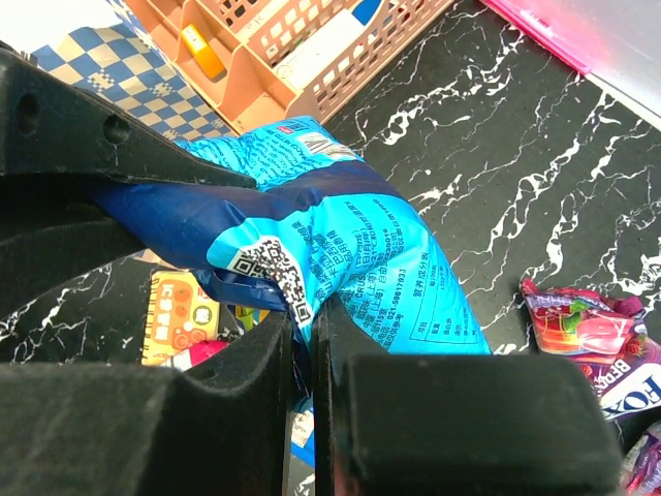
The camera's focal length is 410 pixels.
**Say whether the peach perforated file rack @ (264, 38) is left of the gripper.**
yes

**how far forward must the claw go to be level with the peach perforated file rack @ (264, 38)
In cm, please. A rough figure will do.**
36

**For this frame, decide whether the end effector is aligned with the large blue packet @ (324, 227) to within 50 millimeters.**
yes

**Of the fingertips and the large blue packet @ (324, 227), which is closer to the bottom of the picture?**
the fingertips

